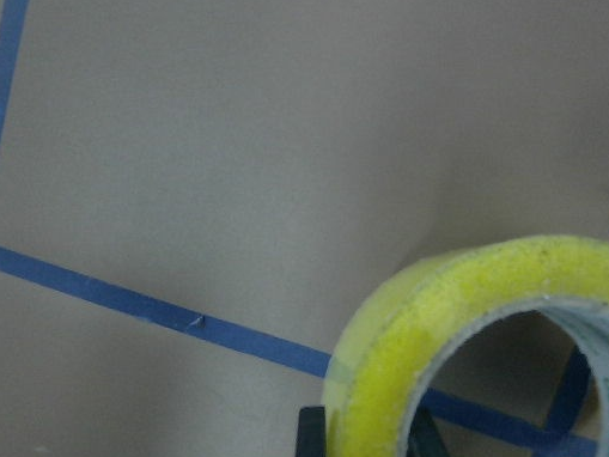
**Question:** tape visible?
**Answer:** yep

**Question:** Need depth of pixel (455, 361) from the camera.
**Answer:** Maybe 0.203 m.

